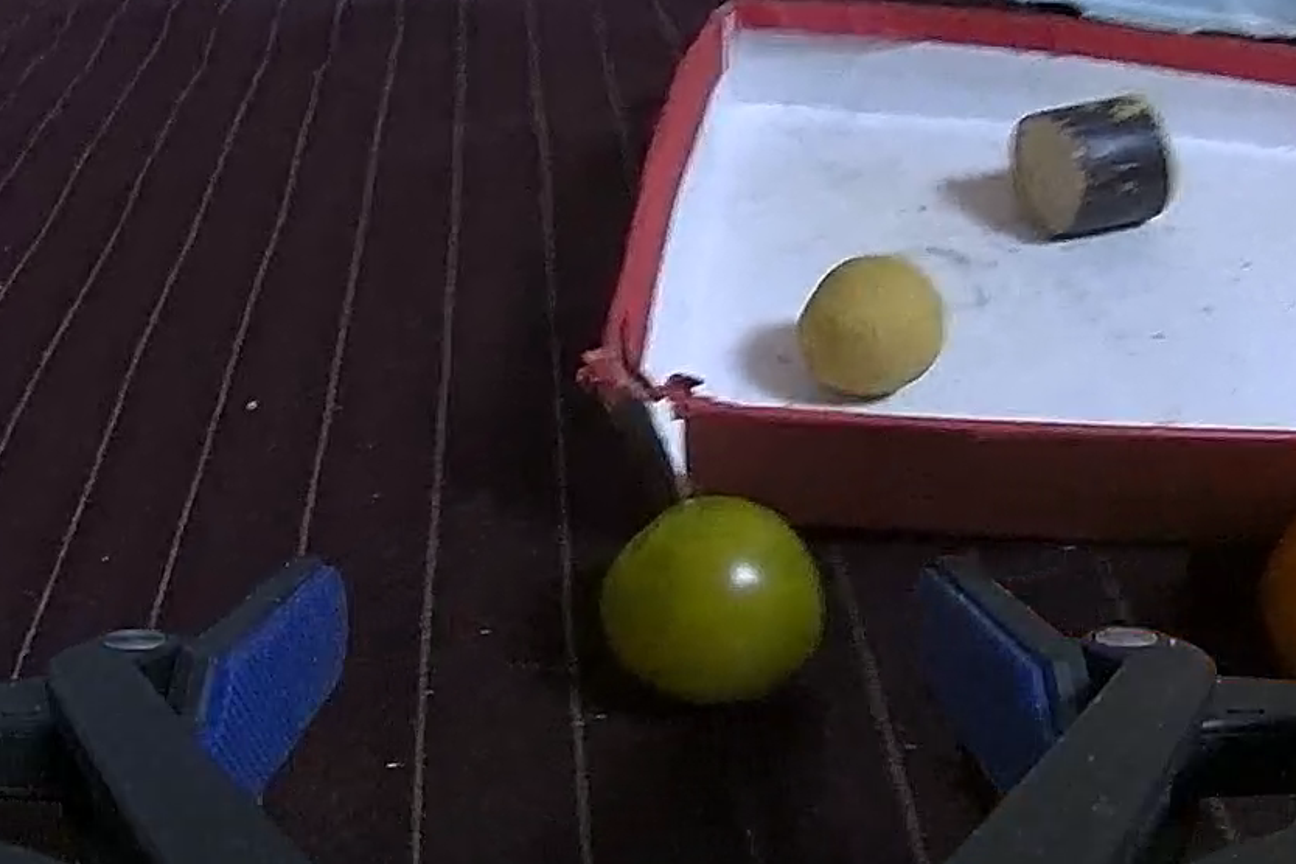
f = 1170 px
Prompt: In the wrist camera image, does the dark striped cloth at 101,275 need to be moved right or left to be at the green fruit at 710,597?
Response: right

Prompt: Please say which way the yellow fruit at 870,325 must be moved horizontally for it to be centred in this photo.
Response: left

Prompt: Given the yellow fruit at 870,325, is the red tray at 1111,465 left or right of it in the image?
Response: right

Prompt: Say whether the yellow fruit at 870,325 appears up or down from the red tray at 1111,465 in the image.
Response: up

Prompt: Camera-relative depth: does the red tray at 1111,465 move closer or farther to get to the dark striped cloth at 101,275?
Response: farther

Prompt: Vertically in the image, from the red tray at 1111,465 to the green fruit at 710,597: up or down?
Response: down

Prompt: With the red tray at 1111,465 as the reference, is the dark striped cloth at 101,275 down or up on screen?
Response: up

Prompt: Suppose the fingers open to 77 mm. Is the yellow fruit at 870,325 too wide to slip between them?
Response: nope

